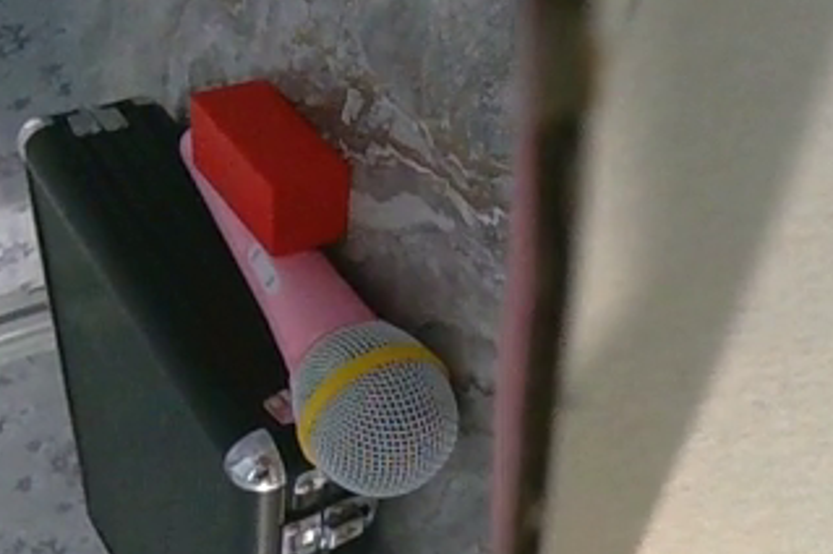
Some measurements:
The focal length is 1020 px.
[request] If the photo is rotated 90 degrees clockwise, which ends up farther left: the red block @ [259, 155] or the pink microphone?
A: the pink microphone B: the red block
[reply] A
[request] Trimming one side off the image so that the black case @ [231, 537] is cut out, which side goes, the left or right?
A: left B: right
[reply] A
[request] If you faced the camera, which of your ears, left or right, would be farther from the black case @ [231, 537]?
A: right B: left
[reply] B
